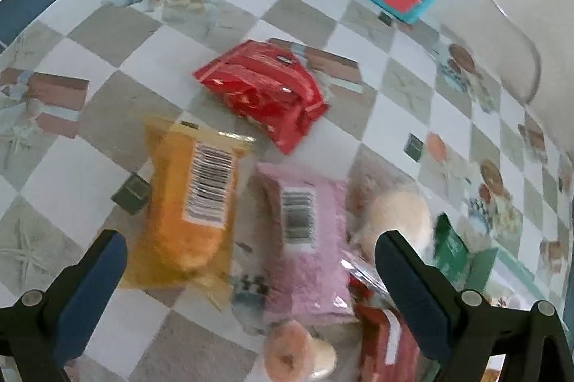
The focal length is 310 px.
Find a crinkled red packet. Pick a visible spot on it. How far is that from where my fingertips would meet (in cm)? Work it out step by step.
Where the fingertips would meet: at (248, 226), depth ≈ 13.1 cm
Crinkled red packet: at (266, 92), depth ≈ 21.1 cm
Forward = object depth - fingertip depth = 21.1 - 13.1 = 8.0 cm
Right of the fingertips ≈ 1.2 cm
Down from the fingertips ≈ -7.1 cm
Total distance = sqrt(forward^2 + right^2 + down^2) = sqrt(8.0^2 + 1.2^2 + (-7.1)^2) = 10.8 cm
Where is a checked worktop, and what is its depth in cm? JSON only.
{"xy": [59, 62], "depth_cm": 21.7}
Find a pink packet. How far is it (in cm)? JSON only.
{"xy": [303, 244], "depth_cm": 17.3}
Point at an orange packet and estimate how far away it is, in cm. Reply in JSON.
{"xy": [190, 203], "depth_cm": 15.9}
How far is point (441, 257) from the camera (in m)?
0.199
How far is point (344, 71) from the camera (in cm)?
27.7
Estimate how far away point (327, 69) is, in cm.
27.3
